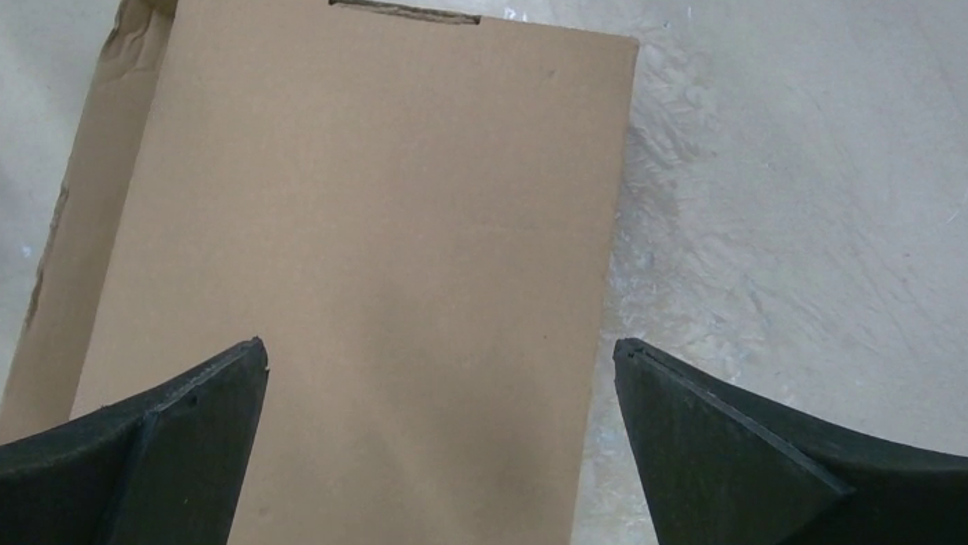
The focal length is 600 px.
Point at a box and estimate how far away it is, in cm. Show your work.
Pixel: (341, 188)
Opposite edges: (49, 239), (601, 318)
Size in pixels = √((601 − 49)² + (318 − 239)²) = 558 px
Real size ≈ 21.8 cm
Depth = focal length × real size / size in pixels = 600 × 21.8 / 558 = 23.4 cm
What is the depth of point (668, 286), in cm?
26.8
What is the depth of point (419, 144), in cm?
22.0
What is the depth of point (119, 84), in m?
0.248
